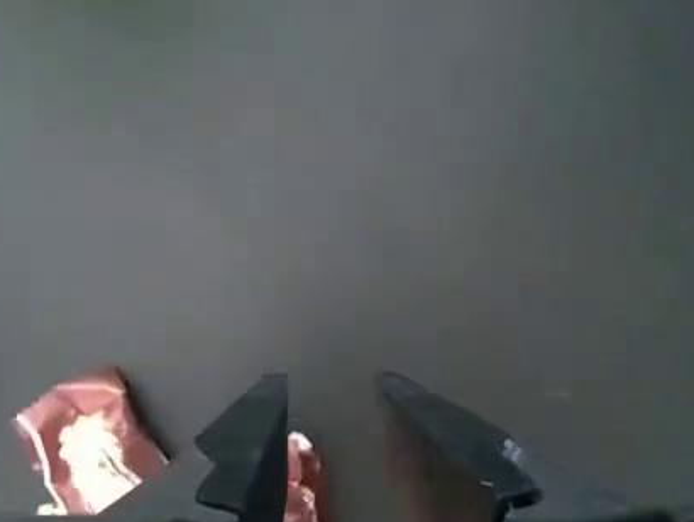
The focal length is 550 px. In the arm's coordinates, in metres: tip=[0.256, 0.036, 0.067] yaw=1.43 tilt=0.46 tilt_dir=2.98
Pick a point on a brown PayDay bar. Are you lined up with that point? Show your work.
Brown PayDay bar: pixel (95, 455)
Spot straight below the gripper: (308, 391)
Gap right in the image ≈ -0.065 m
Gap up in the image ≈ -0.018 m
Image right, in the arm's axes = (cos(yaw), sin(yaw)) = (cos(1.43), sin(1.43)) = (0.140, 0.990)
Image up, in the arm's axes = (-sin(yaw), cos(yaw)) = (-0.990, 0.140)
Move = gap right × image right + gap up × image up = -0.065 × (0.140, 0.990) + (-0.018) × (-0.990, 0.140) = (0.009, -0.067) m
Goal = tip + move = (0.256, 0.036) + (0.009, -0.067) = (0.265, -0.031) m
Length of the move = √(0.009² + (-0.067)²) = 0.068 m
Lined up (within 0.02 m)? 0.068 ≥ 0.02, so no
